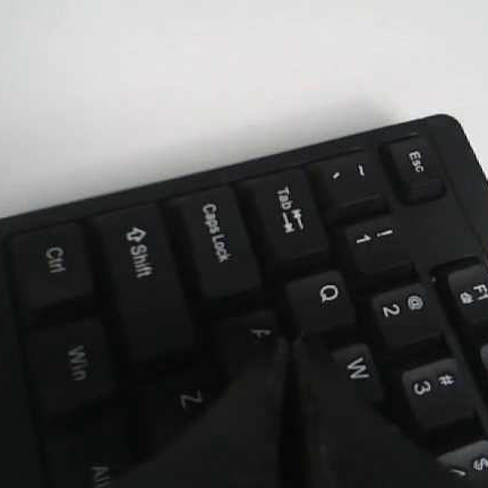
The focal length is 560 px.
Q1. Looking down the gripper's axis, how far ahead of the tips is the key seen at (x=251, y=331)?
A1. Counting only the direction the gripper points, the key seen at (x=251, y=331) is ahead of the jaw tips by 14 mm.

